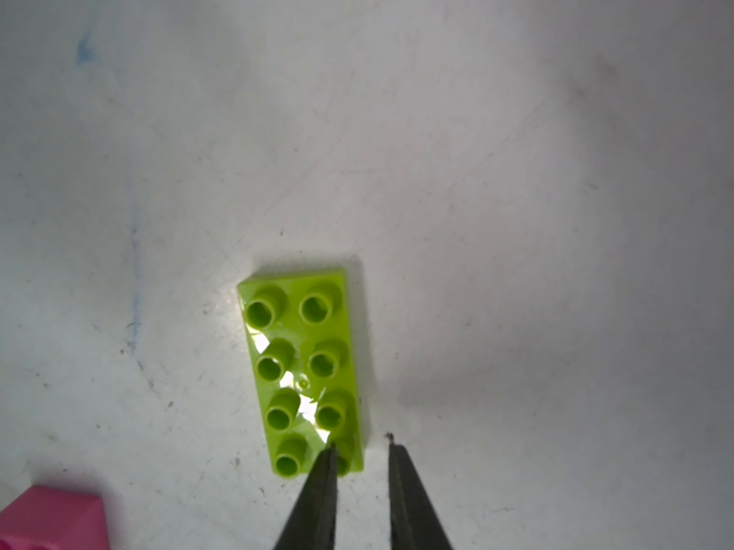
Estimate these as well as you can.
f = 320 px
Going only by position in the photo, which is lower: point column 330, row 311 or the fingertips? the fingertips
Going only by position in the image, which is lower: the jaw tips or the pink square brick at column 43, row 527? the pink square brick at column 43, row 527
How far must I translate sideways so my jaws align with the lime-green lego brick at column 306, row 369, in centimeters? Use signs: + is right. -2
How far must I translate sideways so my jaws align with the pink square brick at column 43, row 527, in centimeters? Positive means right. -12
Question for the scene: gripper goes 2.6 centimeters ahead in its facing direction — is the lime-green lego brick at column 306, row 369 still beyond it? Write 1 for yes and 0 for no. 0
